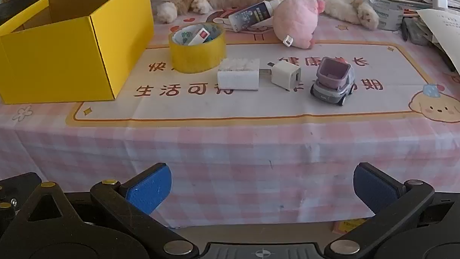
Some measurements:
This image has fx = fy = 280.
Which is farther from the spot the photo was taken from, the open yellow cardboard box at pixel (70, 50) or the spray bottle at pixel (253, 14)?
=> the spray bottle
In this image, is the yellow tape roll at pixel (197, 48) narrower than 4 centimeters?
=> no
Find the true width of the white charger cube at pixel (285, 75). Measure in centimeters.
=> 4.1 centimeters
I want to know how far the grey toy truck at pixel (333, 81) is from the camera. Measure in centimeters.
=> 30.7 centimeters
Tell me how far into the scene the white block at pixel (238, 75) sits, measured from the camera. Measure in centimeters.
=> 33.7 centimeters
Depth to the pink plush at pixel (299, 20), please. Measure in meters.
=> 0.409 meters
